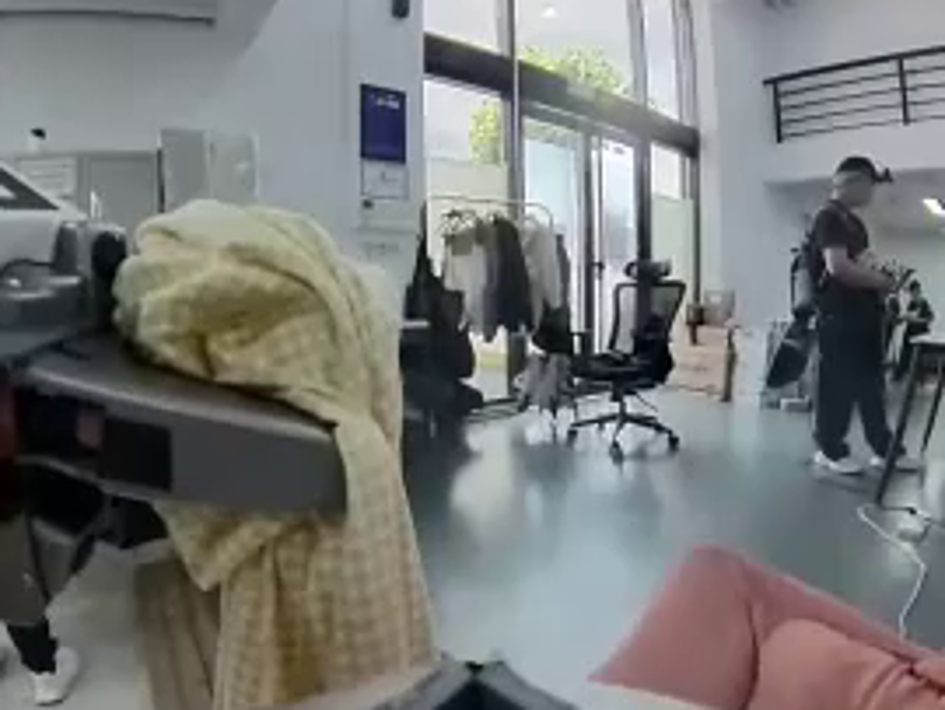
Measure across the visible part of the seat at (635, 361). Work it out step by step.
True size ~ 59.0 cm
Opposite edges: (575, 358), (670, 363)
Size in the image = sqrt((670 - 575)**2 + (363 - 358)**2) = 95 px
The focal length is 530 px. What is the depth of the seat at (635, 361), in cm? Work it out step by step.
Distance from the camera = focal length * true size / size in the image = 530 * 59.0 / 95 = 329.2 cm
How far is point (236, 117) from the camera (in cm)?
246.2
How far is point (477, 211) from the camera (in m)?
3.64
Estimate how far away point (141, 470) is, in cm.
12.9
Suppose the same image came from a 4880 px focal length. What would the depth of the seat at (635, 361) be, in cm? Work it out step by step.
Distance from the camera = focal length * true size / size in the image = 4880 * 59.0 / 95 = 3030.7 cm
